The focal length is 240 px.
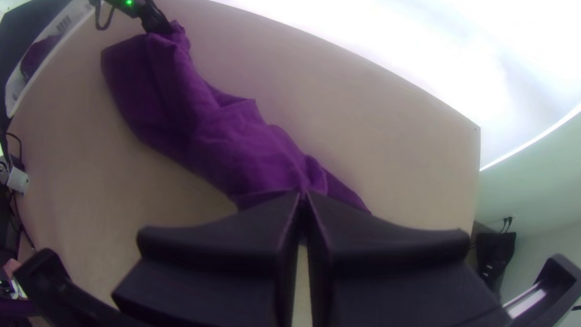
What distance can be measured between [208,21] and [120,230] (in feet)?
1.55

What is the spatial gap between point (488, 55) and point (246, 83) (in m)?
0.57

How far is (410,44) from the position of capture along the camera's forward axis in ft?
1.57

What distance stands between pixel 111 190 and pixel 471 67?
2.702 ft

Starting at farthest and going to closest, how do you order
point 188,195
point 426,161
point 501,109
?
point 501,109, point 426,161, point 188,195

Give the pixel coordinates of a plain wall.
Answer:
(564,190)

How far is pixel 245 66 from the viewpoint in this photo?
1.364 ft

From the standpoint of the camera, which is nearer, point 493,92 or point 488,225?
point 493,92

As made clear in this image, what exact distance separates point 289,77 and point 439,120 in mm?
327

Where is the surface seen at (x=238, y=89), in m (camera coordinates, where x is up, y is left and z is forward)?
(0.130, 0.094, 0.399)

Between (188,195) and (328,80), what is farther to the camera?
(328,80)

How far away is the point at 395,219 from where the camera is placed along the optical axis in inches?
13.77

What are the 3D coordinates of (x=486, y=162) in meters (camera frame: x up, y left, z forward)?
(-0.023, -0.750, 0.673)

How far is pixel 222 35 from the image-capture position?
439 mm

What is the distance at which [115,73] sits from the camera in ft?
1.18

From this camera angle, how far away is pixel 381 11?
44.1 cm

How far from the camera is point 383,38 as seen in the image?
50.4cm

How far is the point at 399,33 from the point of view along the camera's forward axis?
467 mm
